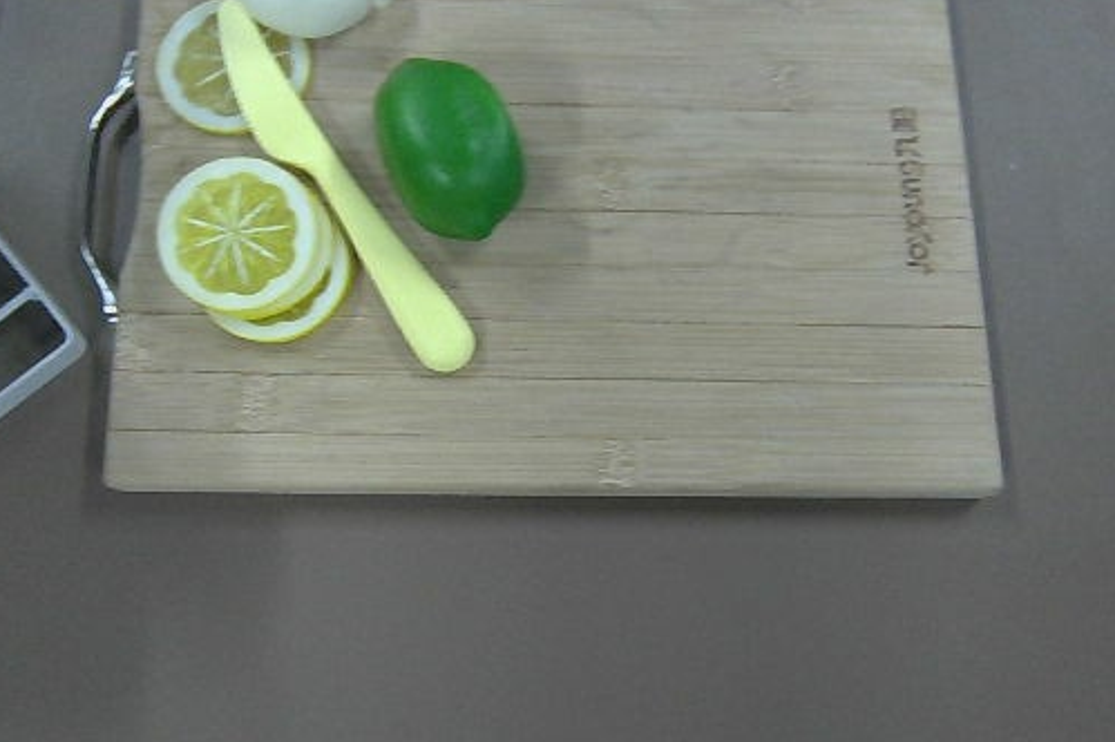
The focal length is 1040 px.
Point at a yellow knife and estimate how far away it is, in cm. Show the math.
Location: (345, 202)
Opposite edges: (216, 26), (460, 369)
Apparent size = √((460 - 216)² + (369 - 26)²) = 421 px
Actual size ≈ 16.9 cm
Depth = focal length × actual size / apparent size = 1040 × 16.9 / 421 = 41.7 cm
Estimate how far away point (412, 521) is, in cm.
39.0
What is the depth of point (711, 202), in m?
0.413
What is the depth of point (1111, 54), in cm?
45.0
